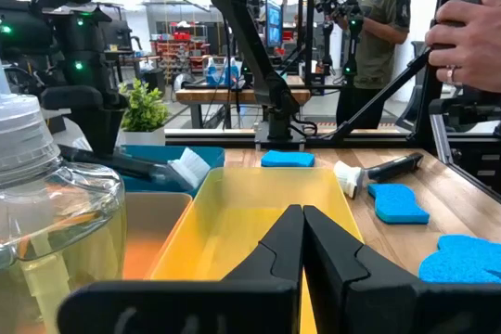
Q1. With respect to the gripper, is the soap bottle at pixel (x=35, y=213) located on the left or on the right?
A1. Left!

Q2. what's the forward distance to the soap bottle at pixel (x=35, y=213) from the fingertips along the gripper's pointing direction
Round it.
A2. About 8 cm along the axis.

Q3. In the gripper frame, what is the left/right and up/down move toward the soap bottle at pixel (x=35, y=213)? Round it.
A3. Move the gripper 17 cm to the left and 4 cm down.

